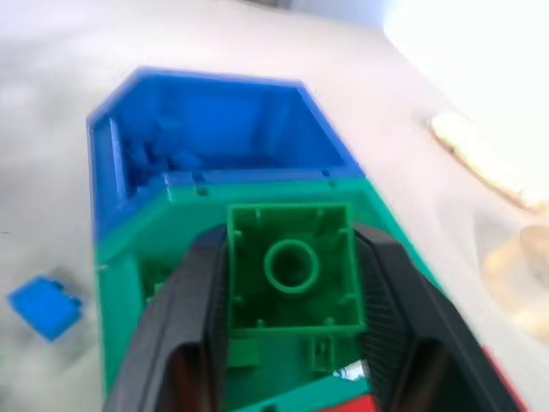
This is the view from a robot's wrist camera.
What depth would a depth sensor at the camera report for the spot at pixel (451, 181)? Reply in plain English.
The z-distance from the camera to the spot at pixel (451, 181) is 44.5 centimeters.
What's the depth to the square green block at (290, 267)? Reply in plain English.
From the look of it, the square green block at (290, 267) is 8.8 centimeters from the camera.
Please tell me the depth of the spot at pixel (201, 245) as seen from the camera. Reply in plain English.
The spot at pixel (201, 245) has a depth from the camera of 7.7 centimeters.
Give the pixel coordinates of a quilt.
I can't answer that: there isn't a quilt in the photo.
